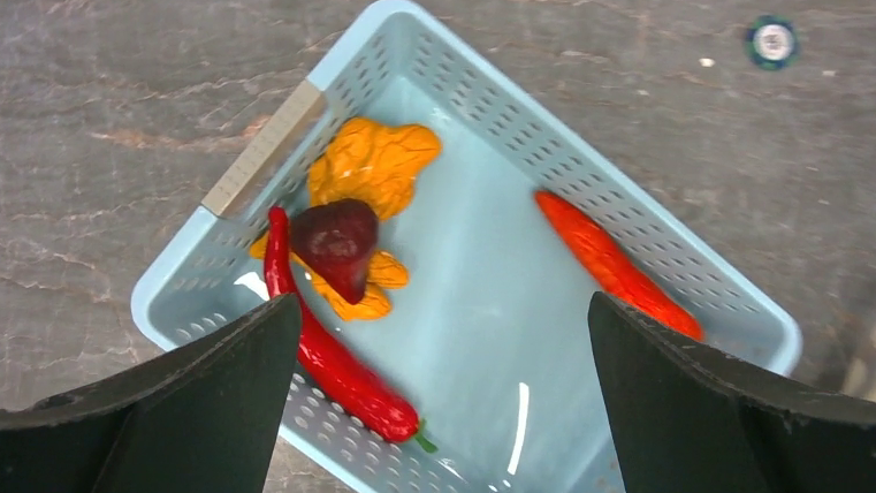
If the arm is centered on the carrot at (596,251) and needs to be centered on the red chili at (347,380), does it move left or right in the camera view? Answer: Left.
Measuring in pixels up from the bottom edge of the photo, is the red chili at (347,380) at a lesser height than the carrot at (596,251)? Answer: Yes.
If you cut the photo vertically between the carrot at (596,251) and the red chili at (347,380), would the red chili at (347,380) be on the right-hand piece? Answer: No.
